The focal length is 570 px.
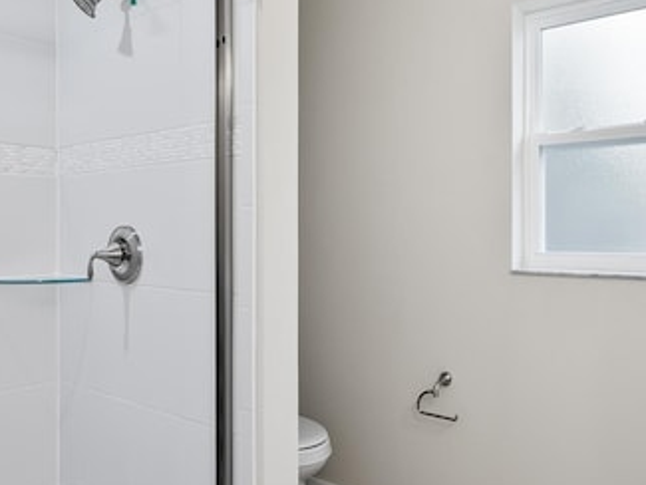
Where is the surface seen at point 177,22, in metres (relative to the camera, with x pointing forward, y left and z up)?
(1.58, 0.38, 0.59)

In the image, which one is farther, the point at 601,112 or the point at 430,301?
the point at 430,301

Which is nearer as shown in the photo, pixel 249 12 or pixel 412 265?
pixel 249 12

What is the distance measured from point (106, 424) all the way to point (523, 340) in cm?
140

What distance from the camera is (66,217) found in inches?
78.3

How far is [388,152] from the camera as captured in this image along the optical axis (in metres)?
2.40

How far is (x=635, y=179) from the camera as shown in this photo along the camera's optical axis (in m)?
1.82

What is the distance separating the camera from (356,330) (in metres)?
2.53

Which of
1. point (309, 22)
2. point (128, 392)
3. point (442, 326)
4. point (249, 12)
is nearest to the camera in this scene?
point (249, 12)

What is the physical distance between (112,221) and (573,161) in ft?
5.09

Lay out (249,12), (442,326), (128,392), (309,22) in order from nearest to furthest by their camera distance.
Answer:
(249,12) < (128,392) < (442,326) < (309,22)

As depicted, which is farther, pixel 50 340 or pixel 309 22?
pixel 309 22

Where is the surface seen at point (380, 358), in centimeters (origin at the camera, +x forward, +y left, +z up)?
(243, -26, -50)

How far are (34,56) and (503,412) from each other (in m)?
2.01

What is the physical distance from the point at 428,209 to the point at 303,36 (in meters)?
1.10

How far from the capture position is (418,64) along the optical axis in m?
2.29

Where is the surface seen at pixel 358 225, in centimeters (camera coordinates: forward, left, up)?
(252, -17, 8)

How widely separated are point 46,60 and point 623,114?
194 centimetres

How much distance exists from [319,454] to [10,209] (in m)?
1.31

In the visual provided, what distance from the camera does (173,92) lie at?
62.7 inches

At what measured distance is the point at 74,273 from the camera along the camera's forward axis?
1.95 meters

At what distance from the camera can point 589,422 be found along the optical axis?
6.00ft

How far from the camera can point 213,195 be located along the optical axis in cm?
147
